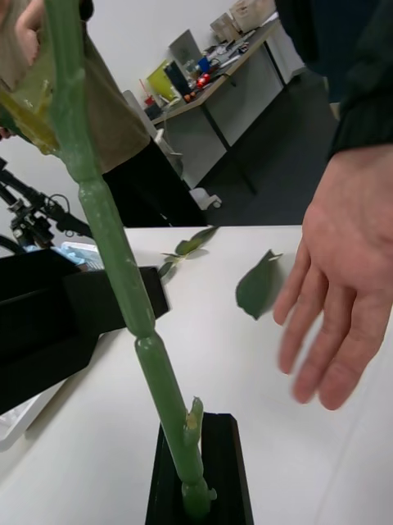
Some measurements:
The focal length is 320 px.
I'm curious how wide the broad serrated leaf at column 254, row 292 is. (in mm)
45

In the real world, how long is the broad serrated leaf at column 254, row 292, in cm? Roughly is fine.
8

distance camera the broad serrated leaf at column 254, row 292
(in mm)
444

